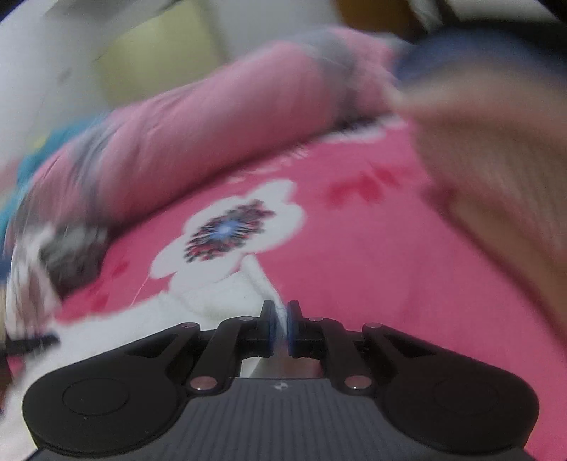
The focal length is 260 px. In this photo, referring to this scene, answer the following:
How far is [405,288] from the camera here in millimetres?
181

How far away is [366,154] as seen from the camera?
41.1 cm

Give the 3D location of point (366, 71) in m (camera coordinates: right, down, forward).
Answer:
(0.202, -0.411, 0.513)

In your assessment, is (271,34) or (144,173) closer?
(144,173)

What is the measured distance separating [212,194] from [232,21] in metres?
2.206

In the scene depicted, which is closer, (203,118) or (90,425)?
(90,425)

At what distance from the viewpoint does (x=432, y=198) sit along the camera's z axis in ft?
0.849

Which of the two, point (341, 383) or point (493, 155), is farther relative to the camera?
point (493, 155)

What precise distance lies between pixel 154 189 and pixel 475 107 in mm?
575

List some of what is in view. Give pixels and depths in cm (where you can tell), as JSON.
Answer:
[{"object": "white sweater", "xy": [220, 294]}, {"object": "basket", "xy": [496, 177], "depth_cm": 12.8}]

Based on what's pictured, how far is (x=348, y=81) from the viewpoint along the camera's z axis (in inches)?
20.30

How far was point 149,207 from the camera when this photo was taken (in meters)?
0.559

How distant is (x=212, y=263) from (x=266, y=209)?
4.39 inches

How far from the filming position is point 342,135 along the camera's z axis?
526 mm

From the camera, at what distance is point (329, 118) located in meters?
0.549

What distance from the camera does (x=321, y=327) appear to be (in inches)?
3.69

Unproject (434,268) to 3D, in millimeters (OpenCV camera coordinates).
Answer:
(121, 20, 185)

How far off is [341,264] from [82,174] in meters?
0.584
